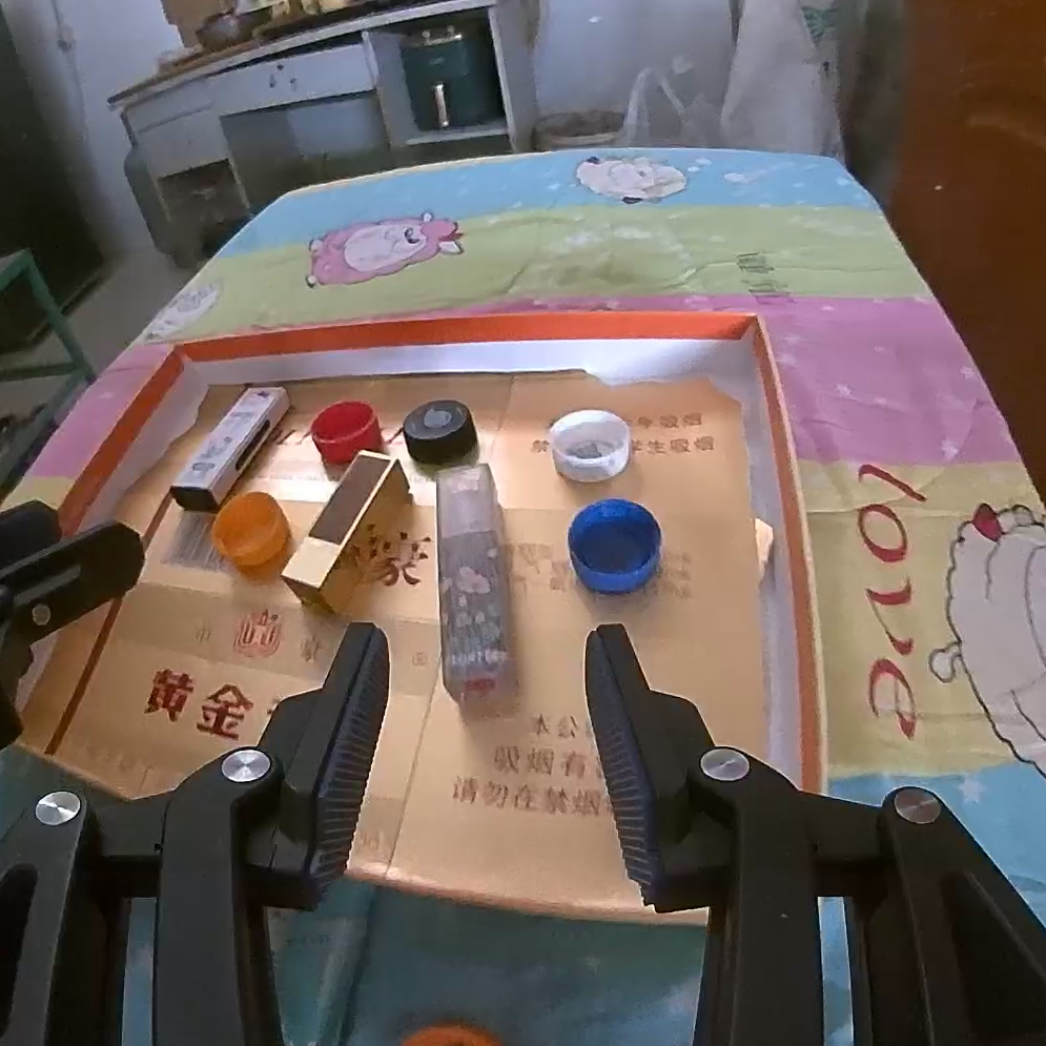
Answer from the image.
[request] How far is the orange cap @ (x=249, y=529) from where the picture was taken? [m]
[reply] 0.242 m
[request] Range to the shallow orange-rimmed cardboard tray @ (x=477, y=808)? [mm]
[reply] 169 mm
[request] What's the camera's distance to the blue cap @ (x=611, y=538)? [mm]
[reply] 215 mm
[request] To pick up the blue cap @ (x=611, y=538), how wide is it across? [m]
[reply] 0.031 m
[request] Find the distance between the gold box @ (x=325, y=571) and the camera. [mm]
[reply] 213 mm
